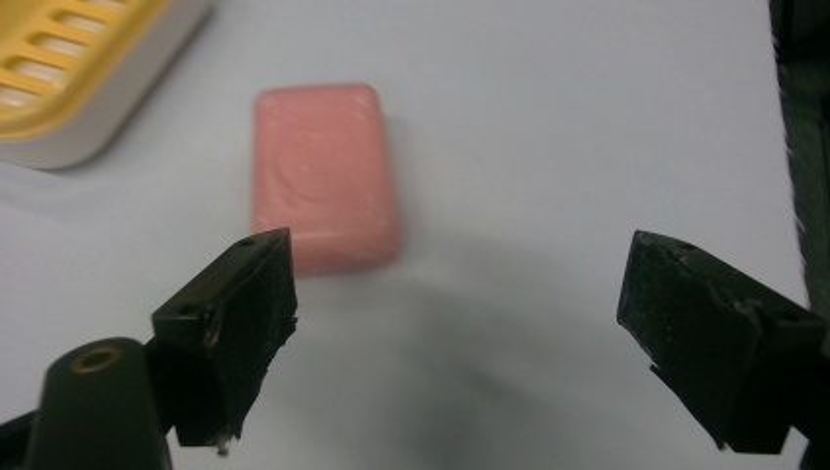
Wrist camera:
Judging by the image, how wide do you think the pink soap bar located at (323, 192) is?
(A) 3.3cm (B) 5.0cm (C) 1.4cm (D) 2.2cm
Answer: (B)
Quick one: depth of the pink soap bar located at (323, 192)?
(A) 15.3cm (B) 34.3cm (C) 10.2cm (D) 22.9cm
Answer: (A)
